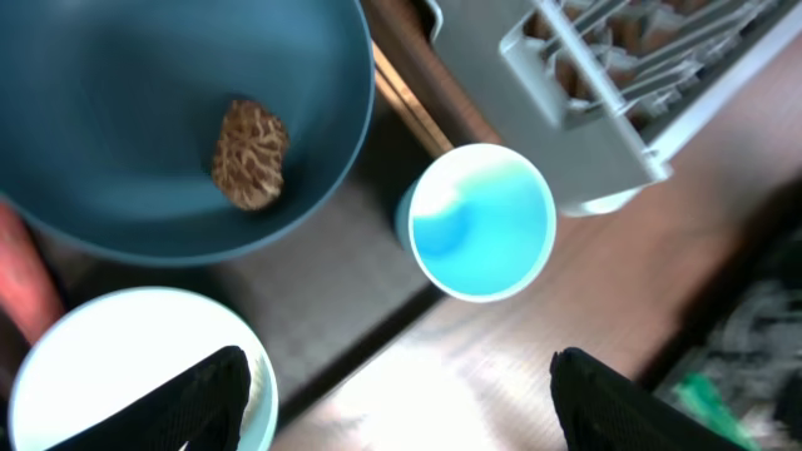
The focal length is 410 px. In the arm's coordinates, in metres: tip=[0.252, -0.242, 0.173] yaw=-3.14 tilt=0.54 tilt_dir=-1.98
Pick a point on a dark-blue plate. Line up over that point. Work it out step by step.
Dark-blue plate: pixel (125, 102)
Spot straight below the gripper: (338, 286)
Offset right in the picture: about -0.127 m
Offset up in the picture: about 0.109 m
Picture right, in the arm's axes = (cos(yaw), sin(yaw)) = (cos(-3.14), sin(-3.14)) = (-1.000, -0.002)
Picture up, in the arm's axes = (-sin(yaw), cos(yaw)) = (0.002, -1.000)
Move = offset right * picture right + offset up * picture up = -0.127 * (-1.000, -0.002) + 0.109 * (0.002, -1.000) = (0.127, -0.109) m
Target = tip + move = (0.252, -0.242) + (0.127, -0.109) = (0.379, -0.351) m
Distance to move = sqrt(0.127^2 + (-0.109)^2) = 0.167 m
Lined up before the move (within 0.02 m)? 0.167 >= 0.02, so no
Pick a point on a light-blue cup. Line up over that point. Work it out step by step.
Light-blue cup: pixel (483, 222)
Spot straight below the gripper: (338, 286)
Offset right in the picture: about 0.090 m
Offset up in the picture: about 0.043 m
Picture right, in the arm's axes = (cos(yaw), sin(yaw)) = (cos(-3.14), sin(-3.14)) = (-1.000, -0.002)
Picture up, in the arm's axes = (-sin(yaw), cos(yaw)) = (0.002, -1.000)
Move = offset right * picture right + offset up * picture up = 0.090 * (-1.000, -0.002) + 0.043 * (0.002, -1.000) = (-0.090, -0.043) m
Target = tip + move = (0.252, -0.242) + (-0.090, -0.043) = (0.162, -0.285) m
Distance to move = sqrt((-0.090)^2 + (-0.043)^2) = 0.100 m
Lined up before the move (within 0.02 m)? 0.100 >= 0.02, so no
